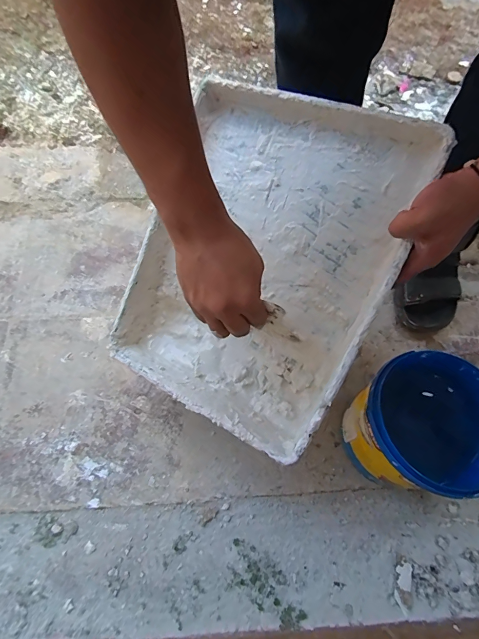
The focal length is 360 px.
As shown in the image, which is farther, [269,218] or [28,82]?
[28,82]

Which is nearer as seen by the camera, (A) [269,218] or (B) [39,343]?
(A) [269,218]

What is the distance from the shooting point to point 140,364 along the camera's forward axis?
0.448 meters

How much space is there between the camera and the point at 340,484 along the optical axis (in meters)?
0.528

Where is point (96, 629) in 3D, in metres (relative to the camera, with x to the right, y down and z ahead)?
(-0.182, 0.393, 0.455)

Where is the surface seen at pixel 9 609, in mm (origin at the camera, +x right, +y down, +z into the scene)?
(-299, 377, 465)

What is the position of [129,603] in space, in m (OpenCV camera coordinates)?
(-0.143, 0.371, 0.468)

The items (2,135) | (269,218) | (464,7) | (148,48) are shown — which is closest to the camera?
(148,48)

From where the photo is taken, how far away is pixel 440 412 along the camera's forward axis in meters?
0.454

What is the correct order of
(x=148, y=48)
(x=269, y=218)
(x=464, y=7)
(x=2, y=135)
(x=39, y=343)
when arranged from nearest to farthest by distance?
(x=148, y=48) < (x=269, y=218) < (x=39, y=343) < (x=2, y=135) < (x=464, y=7)

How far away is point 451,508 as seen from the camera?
52.3 centimetres

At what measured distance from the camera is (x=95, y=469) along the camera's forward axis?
533mm

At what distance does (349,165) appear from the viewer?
1.245 feet

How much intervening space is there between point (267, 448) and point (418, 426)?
0.223 meters

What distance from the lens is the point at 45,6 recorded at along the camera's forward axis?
1.192 meters

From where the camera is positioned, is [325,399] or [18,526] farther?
[18,526]

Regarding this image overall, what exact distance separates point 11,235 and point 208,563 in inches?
26.39

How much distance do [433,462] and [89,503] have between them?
469 millimetres

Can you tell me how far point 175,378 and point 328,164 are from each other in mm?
301

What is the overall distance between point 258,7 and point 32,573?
1646 mm

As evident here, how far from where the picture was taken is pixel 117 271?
66.7 centimetres

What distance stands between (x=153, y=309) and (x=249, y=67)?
3.320 ft

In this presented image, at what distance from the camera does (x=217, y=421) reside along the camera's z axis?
38.4cm
